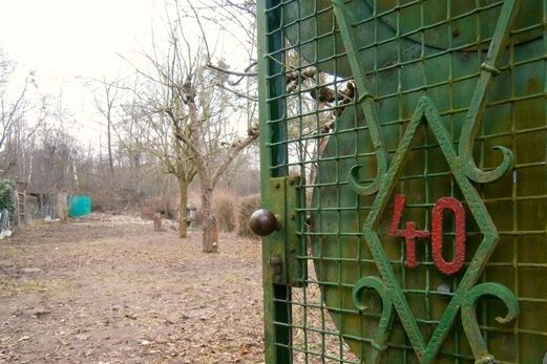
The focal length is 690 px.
(1) How long is the gate latch at <282, 231>, as best you can tell? Give it in metres. A rough figure will do.
Solution: 0.17 m.
(2) the red number 40 at <433, 234> how wide
Give it in metres. A rough figure will do.
Solution: I'd put it at 0.12 m.
(3) How far is the gate latch at <282, 231> from where the picture was taken? Give it in metres. A rough figure will do.
Solution: The camera is 1.08 m from the gate latch at <282, 231>.
